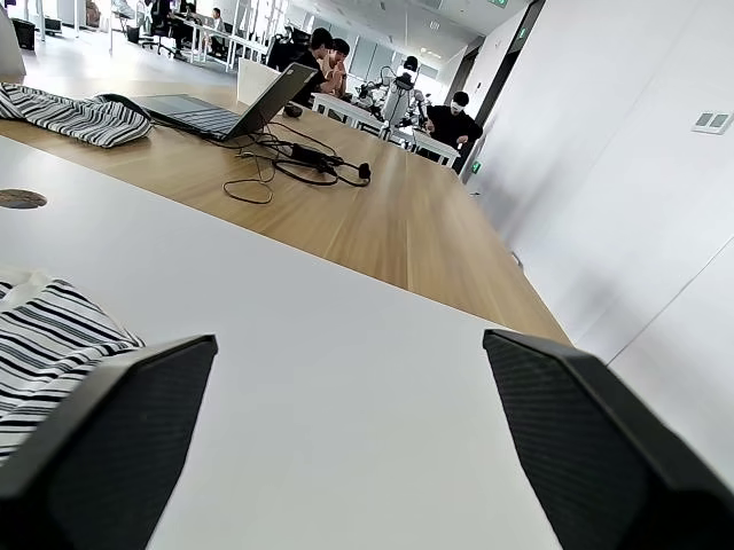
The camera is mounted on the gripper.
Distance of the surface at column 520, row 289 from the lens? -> 61.6 cm
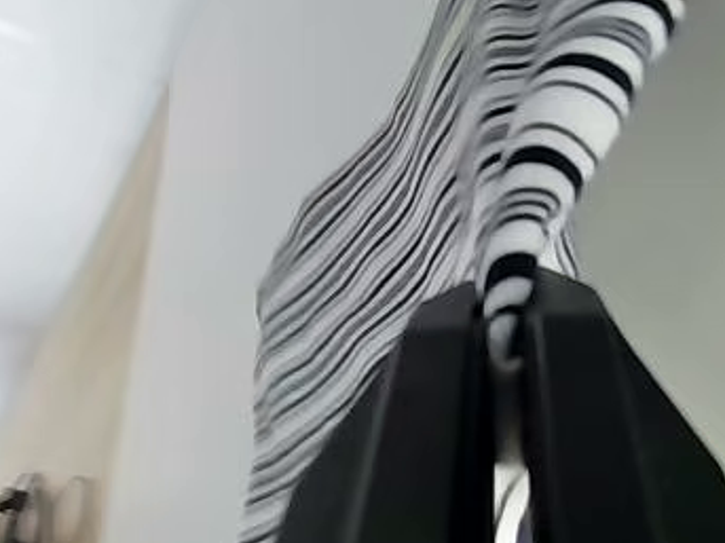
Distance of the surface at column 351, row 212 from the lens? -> 28.0 cm
